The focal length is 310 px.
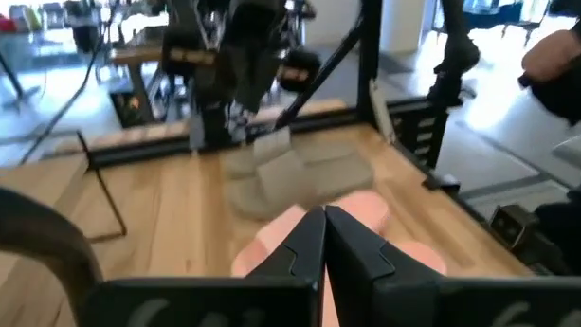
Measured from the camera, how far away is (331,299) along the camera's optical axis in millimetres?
308

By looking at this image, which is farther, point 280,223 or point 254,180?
point 254,180

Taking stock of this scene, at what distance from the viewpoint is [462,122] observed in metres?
2.661

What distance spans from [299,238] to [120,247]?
0.481m

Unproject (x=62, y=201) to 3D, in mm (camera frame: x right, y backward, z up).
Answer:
(-245, -332, -41)

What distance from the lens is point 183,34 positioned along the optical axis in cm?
33.3

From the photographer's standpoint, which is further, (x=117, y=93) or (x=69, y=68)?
(x=69, y=68)

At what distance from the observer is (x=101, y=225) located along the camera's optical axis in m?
0.513

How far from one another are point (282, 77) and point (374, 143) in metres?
0.353

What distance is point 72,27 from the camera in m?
3.657

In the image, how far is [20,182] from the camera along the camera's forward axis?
0.359 metres

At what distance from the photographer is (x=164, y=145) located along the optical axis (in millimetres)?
714

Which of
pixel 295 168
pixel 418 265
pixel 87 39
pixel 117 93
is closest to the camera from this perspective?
pixel 418 265

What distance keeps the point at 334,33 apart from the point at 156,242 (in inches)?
161.54

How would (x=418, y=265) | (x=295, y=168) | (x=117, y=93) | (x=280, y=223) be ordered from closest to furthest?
(x=418, y=265)
(x=280, y=223)
(x=295, y=168)
(x=117, y=93)

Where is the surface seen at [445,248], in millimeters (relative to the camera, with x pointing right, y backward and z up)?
(217, -420, -119)

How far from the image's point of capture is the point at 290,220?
16.11 inches

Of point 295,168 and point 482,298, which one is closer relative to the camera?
point 482,298

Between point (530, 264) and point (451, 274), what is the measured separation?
0.104 m

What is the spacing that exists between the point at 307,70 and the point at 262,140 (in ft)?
0.783

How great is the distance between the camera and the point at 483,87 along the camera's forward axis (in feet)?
10.894

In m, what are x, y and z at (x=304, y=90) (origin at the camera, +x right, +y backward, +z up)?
(0.020, -0.429, 0.102)

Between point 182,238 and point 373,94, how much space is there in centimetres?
51.3
